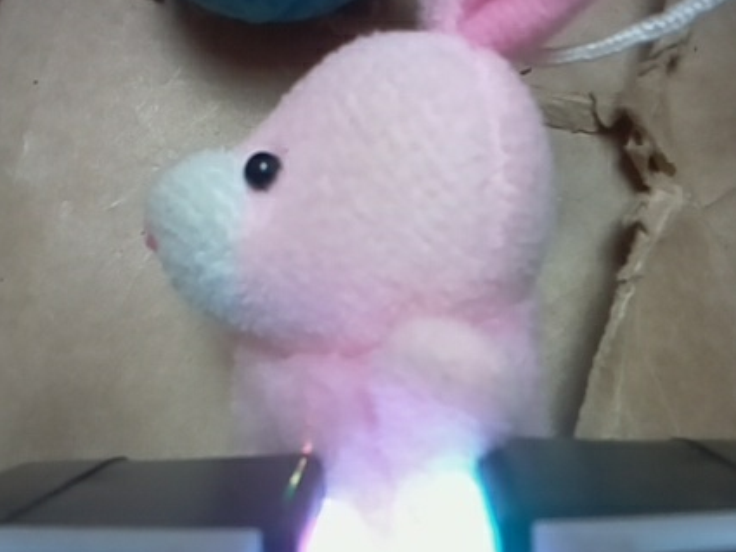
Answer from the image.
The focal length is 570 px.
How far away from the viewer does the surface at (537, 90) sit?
about 8.7 centimeters
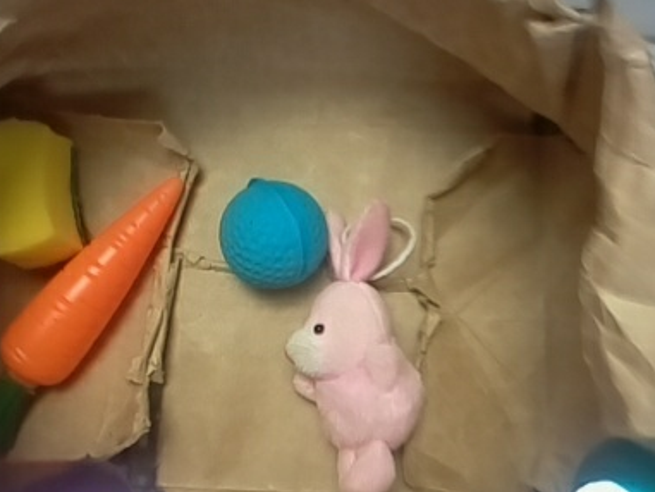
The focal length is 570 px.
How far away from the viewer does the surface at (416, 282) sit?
about 22.5 centimeters
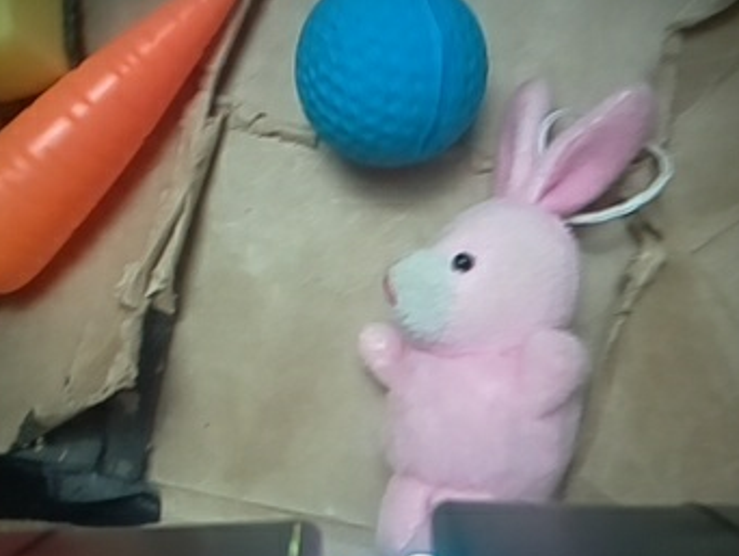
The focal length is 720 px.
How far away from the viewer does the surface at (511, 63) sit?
about 16.9 centimeters
